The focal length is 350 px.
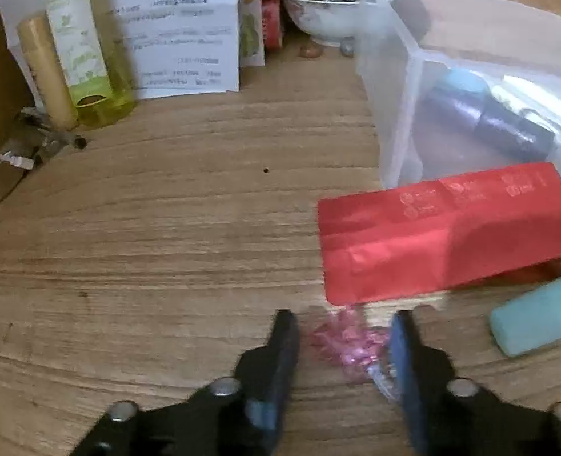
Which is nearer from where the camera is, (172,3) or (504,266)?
(504,266)

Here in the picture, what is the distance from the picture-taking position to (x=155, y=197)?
0.608 feet

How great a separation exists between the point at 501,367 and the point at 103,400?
159 millimetres

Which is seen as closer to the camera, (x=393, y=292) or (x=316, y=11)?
(x=393, y=292)

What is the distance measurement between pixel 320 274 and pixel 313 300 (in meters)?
0.013

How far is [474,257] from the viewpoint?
0.125 metres

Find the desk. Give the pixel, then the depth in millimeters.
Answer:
(146, 235), 168 millimeters

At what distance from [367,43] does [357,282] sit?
6.39 inches

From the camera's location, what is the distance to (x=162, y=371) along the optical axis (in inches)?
4.89

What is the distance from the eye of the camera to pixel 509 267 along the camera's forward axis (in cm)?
11.6

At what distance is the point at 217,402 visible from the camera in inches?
2.96

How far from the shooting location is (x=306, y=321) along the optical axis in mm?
133

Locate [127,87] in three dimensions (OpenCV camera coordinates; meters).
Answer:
(-0.128, -0.111, 0.250)

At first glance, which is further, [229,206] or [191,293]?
[229,206]

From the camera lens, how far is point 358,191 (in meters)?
0.173

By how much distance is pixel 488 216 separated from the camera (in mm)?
132

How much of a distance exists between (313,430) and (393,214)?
0.098 meters

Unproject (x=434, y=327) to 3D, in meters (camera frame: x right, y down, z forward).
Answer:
(0.059, 0.039, 0.124)
